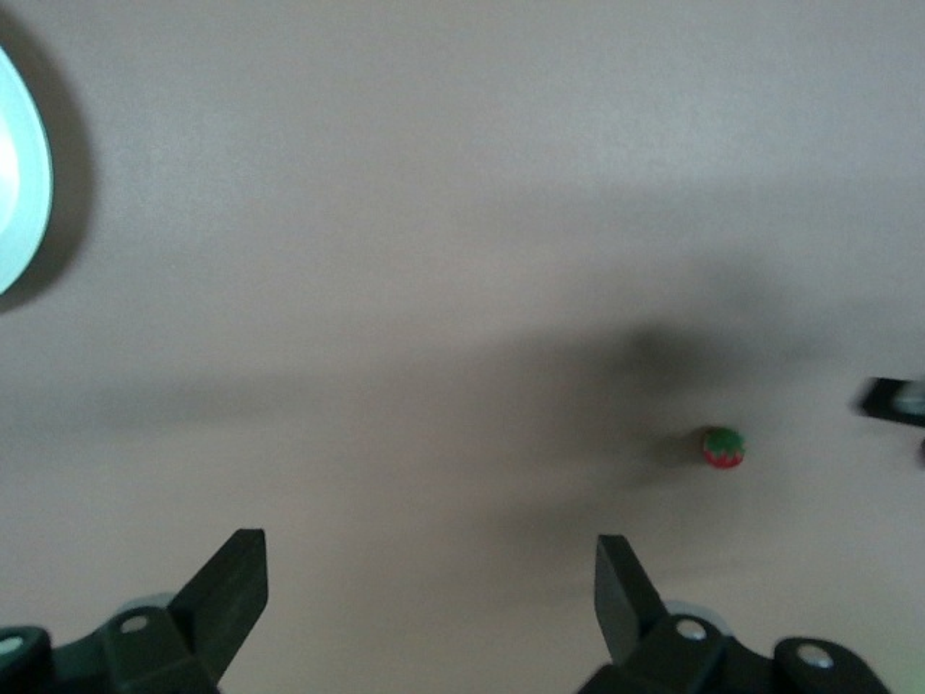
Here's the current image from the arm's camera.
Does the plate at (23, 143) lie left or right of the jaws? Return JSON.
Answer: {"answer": "left"}
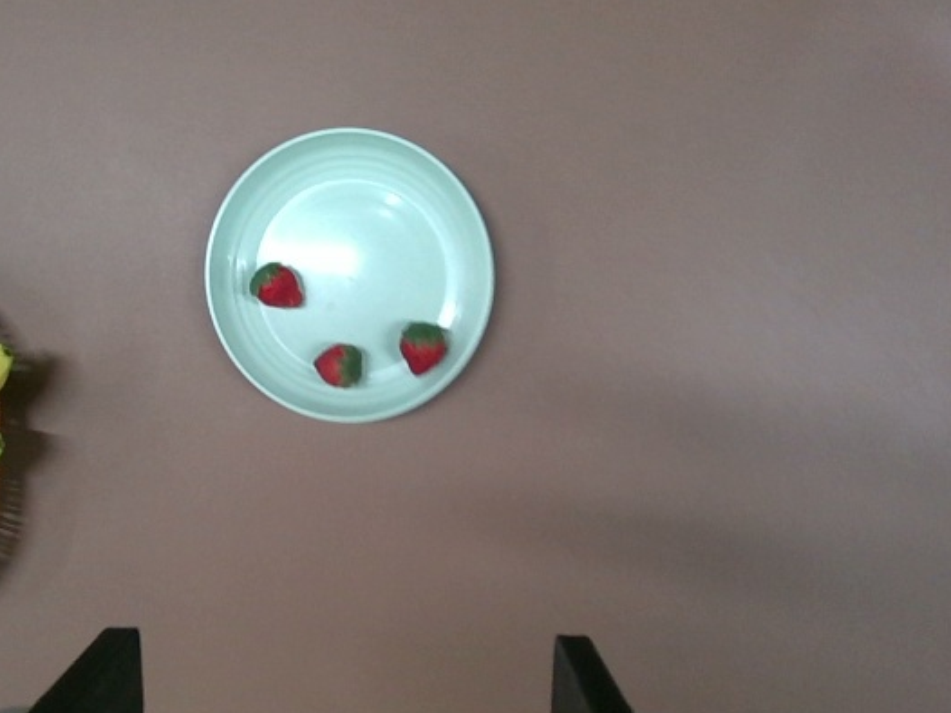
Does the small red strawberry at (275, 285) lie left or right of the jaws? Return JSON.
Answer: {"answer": "left"}
